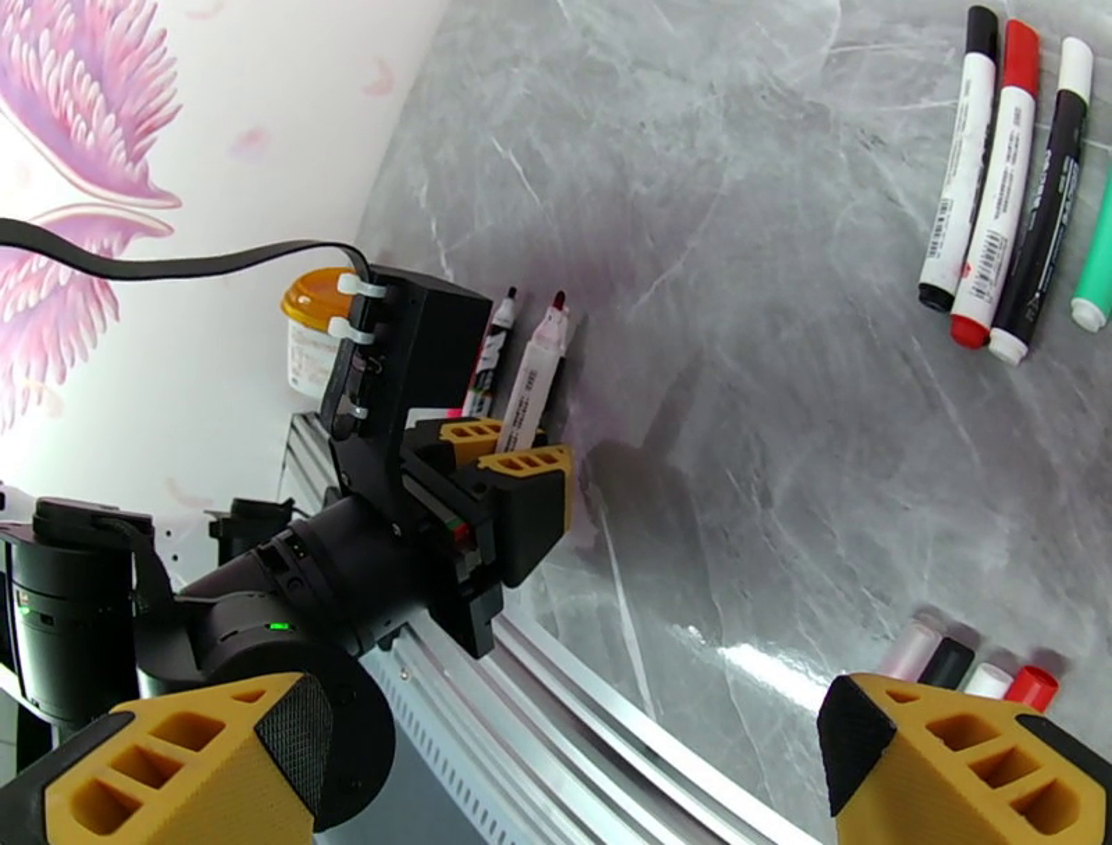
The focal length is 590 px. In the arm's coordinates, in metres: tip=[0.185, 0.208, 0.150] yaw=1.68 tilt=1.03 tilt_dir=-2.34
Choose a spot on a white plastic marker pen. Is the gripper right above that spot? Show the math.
White plastic marker pen: at (1001, 200)
Where the gripper would land: (866, 623)
Gap right in the picture ≈ 0.081 m
Gap up in the picture ≈ 0.135 m
Picture right, in the arm's axes = (cos(yaw), sin(yaw)) = (cos(1.68), sin(1.68)) = (-0.109, 0.994)
Picture up, in the arm's axes = (-sin(yaw), cos(yaw)) = (-0.994, -0.109)
Move = gap right × picture right + gap up × picture up = 0.081 × (-0.109, 0.994) + 0.135 × (-0.994, -0.109) = (-0.143, 0.066) m
New position = tip + move = (0.185, 0.208) + (-0.143, 0.066) = (0.042, 0.274) m
Length of the move = √((-0.143)² + 0.066²) = 0.157 m
Lined up (within 0.02 m)? 0.157 ≥ 0.02, so no
